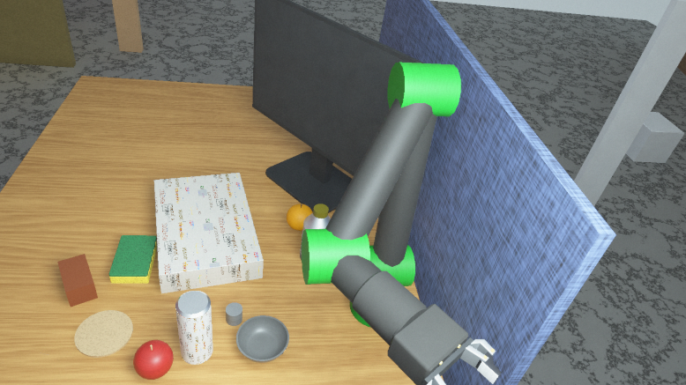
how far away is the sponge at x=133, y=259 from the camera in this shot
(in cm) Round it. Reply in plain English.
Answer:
The camera is 93 cm from the sponge at x=133, y=259.
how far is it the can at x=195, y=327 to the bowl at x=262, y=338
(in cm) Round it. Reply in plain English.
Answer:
15 cm or so.
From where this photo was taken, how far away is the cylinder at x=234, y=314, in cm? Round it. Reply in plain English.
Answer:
It's about 87 cm away.
